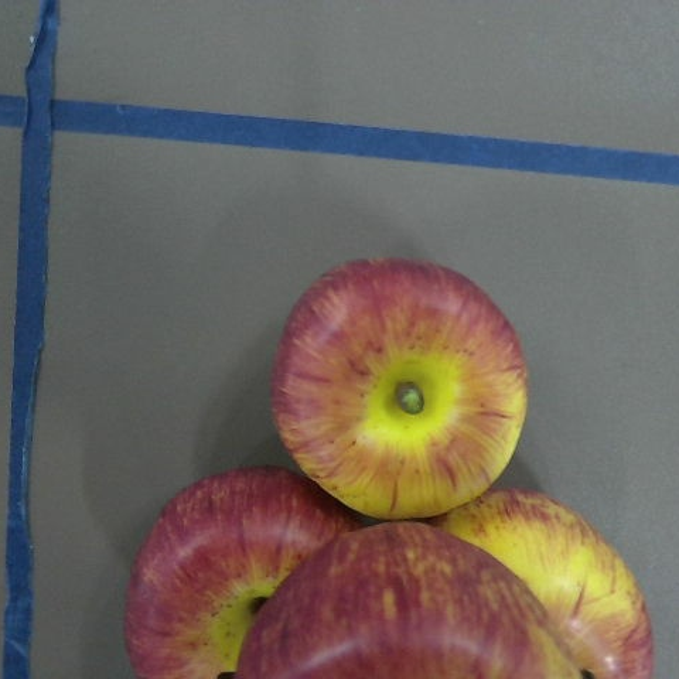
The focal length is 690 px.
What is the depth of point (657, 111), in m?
0.216
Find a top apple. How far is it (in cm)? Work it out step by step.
Location: (399, 381)
Opposite edges: (272, 388), (525, 388)
Apparent size = 525 - 272 = 253 px
True size ≈ 6.2 cm
Depth = focal length · true size / apparent size = 690 · 6.2 / 253 = 16.9 cm
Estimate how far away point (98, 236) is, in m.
0.208
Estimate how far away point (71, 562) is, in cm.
21.4
